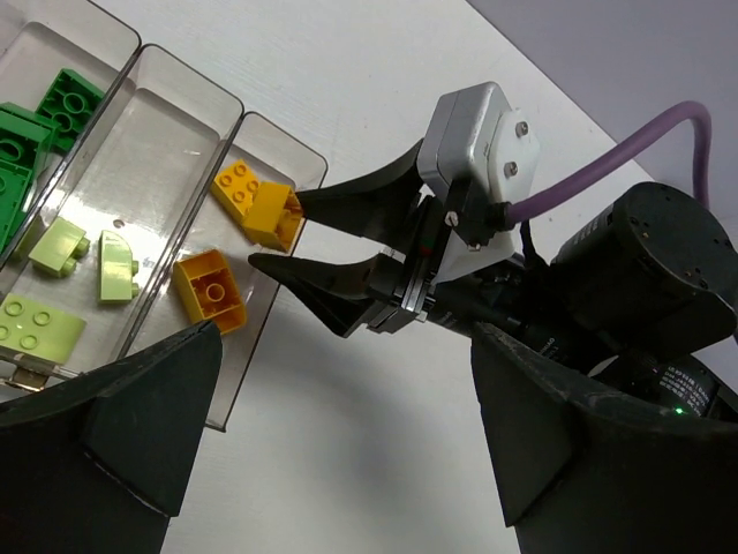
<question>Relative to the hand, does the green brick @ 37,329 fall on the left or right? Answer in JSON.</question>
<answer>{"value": "left"}</answer>
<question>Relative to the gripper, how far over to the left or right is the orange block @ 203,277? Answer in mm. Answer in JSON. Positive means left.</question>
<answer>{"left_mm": 111}</answer>
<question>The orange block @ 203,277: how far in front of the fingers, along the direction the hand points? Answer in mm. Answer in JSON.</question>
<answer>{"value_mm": 131}</answer>
